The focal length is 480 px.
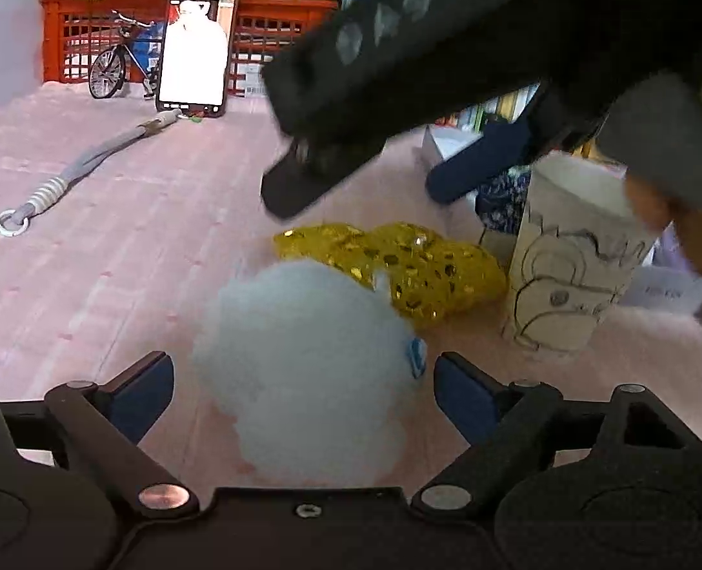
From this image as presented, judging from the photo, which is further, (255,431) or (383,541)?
(255,431)

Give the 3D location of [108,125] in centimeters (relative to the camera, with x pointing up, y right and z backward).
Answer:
(15.2, -23.3, -40.5)

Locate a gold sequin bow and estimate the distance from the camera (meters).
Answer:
[408,267], 0.201 meters

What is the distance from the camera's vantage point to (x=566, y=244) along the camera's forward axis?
19.6 cm

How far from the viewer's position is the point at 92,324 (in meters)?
0.194

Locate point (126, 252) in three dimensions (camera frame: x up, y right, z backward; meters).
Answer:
(0.016, -0.122, -0.243)

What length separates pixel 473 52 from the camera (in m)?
0.082

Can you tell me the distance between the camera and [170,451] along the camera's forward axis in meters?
0.153

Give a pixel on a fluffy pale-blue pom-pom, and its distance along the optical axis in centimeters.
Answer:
(305, 371), 14.6 centimeters

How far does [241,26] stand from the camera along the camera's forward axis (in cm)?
48.9

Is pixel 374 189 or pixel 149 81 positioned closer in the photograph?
pixel 374 189

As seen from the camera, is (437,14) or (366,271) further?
(366,271)

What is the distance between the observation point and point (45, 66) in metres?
0.491

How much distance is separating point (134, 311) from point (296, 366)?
0.339 ft

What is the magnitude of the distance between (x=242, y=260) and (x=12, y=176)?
0.206m

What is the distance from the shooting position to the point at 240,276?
246 mm

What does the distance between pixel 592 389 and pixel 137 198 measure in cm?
29.7

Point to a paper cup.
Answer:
(563, 274)

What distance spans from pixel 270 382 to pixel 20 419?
0.266ft

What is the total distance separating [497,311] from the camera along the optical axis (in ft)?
0.859
